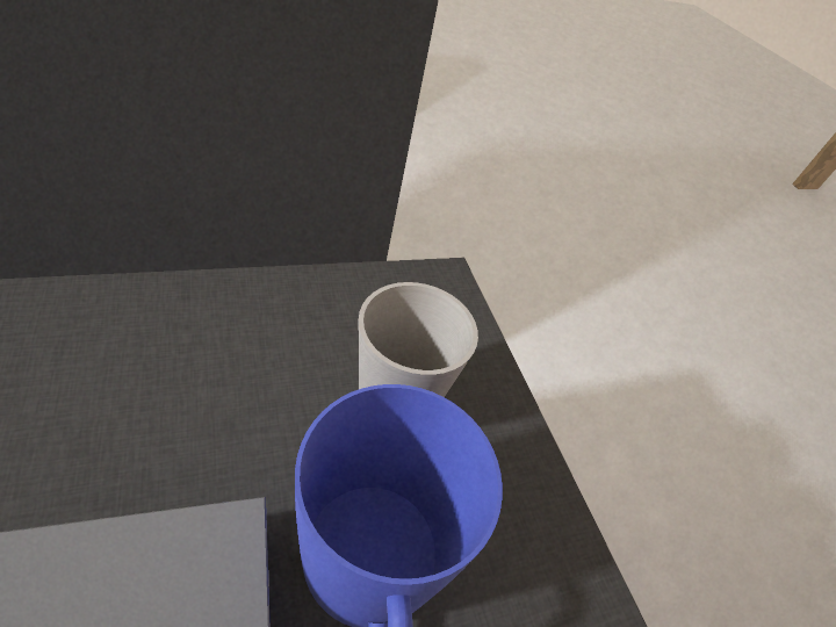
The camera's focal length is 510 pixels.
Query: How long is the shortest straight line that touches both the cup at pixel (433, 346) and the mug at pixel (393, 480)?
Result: 18 mm
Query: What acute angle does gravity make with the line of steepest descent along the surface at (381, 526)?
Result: 90°
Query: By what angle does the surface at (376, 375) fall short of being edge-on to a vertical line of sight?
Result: 7°
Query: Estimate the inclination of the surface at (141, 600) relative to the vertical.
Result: 90°
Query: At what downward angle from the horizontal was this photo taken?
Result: 46°
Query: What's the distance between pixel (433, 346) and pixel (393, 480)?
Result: 94 mm
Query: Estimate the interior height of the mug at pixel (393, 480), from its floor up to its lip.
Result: 105 mm
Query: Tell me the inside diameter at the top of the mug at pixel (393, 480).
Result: 90 mm
